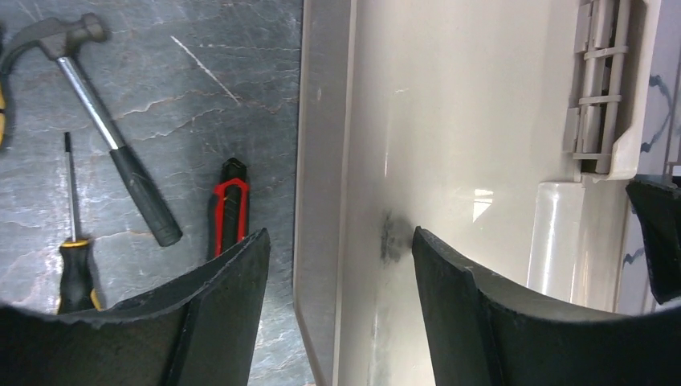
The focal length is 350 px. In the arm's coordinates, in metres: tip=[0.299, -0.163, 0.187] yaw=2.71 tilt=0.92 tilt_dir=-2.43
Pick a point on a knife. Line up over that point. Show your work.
Knife: pixel (230, 209)
Spot straight below the gripper: (337, 236)
Error right in the image ≈ -0.014 m
Error up in the image ≈ -0.004 m
Image right, in the arm's axes = (cos(yaw), sin(yaw)) = (cos(2.71), sin(2.71)) = (-0.908, 0.418)
Image up, in the arm's axes = (-sin(yaw), cos(yaw)) = (-0.418, -0.908)
Move = error right · image right + error up · image up = -0.014 · (-0.908, 0.418) + (-0.004) · (-0.418, -0.908) = (0.014, -0.002) m
New position = tip + move = (0.299, -0.163) + (0.014, -0.002) = (0.313, -0.165) m
Length of the move = √(0.014² + (-0.002)²) = 0.014 m
Lined up before the move (within 0.02 m)? 0.014 < 0.02, so yes
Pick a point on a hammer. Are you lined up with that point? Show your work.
Hammer: pixel (137, 179)
Spot straight below the gripper: (337, 236)
Error right in the image ≈ -0.080 m
Error up in the image ≈ 0.021 m
Image right, in the arm's axes = (cos(yaw), sin(yaw)) = (cos(2.71), sin(2.71)) = (-0.908, 0.418)
Image up, in the arm's axes = (-sin(yaw), cos(yaw)) = (-0.418, -0.908)
Move = error right · image right + error up · image up = -0.080 · (-0.908, 0.418) + 0.021 · (-0.418, -0.908) = (0.064, -0.053) m
New position = tip + move = (0.299, -0.163) + (0.064, -0.053) = (0.363, -0.216) m
Length of the move = √(0.064² + (-0.053)²) = 0.083 m
Lined up (within 0.02 m)? 0.083 ≥ 0.02, so no
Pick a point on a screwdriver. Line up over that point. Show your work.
Screwdriver: pixel (75, 257)
Spot straight below the gripper: (337, 236)
Error right in the image ≈ -0.119 m
Error up in the image ≈ -0.032 m
Image right, in the arm's axes = (cos(yaw), sin(yaw)) = (cos(2.71), sin(2.71)) = (-0.908, 0.418)
Image up, in the arm's axes = (-sin(yaw), cos(yaw)) = (-0.418, -0.908)
Move = error right · image right + error up · image up = -0.119 · (-0.908, 0.418) + (-0.032) · (-0.418, -0.908) = (0.121, -0.021) m
New position = tip + move = (0.299, -0.163) + (0.121, -0.021) = (0.420, -0.184) m
Length of the move = √(0.121² + (-0.021)²) = 0.123 m
Lined up before the move (within 0.02 m)? 0.123 ≥ 0.02, so no
